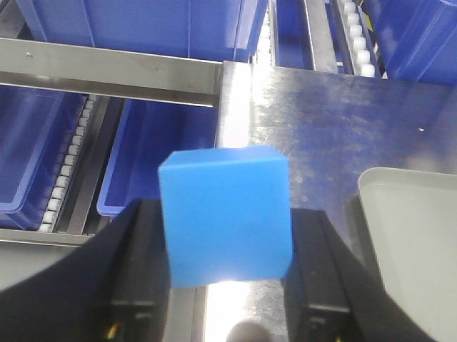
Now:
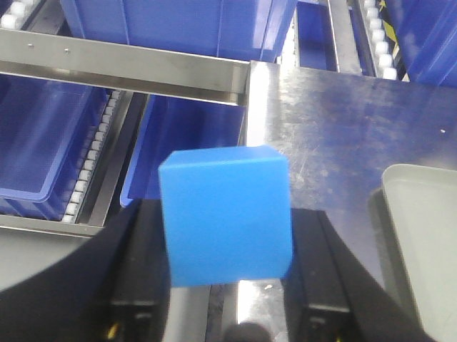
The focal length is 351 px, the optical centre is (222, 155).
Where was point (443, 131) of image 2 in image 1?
[421, 130]
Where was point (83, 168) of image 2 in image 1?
[60, 174]
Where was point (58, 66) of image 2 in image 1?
[22, 71]
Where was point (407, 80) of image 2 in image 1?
[385, 77]
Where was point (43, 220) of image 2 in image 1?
[18, 230]
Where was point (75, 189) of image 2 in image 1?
[52, 197]
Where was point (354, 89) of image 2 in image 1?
[331, 88]
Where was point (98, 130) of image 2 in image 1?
[75, 134]
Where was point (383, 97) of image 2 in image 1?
[361, 96]
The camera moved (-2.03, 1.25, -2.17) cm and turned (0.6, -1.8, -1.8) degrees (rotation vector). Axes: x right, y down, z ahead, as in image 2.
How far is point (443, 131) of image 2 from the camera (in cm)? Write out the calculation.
Match in image 1: (421, 130)
Lens distortion: small
With the camera's turn undone = (421, 130) rotated by (-0.6, 1.8, 1.8) degrees = (436, 140)
Disparity in y = 140 - 131 = 9 px, too small to triangulate
Depth ~ 46.0 cm
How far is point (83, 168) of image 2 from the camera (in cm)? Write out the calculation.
Match in image 1: (60, 174)
Lens distortion: small
With the camera's turn undone = (60, 174) rotated by (-0.6, 1.8, 1.8) degrees = (73, 173)
Disparity in x = 73 - 83 = -10 px
Pixels from centre = 73 - 222 = -149 px
Depth = (focal length * move right - pixels from centre * move ahead) / disparity = (351 * (-2.03) - (-149) * (-2.17)) / (-10) = (-712.53 - 323.33) / (-10) = -1035.86 / (-10) = 103.6 cm
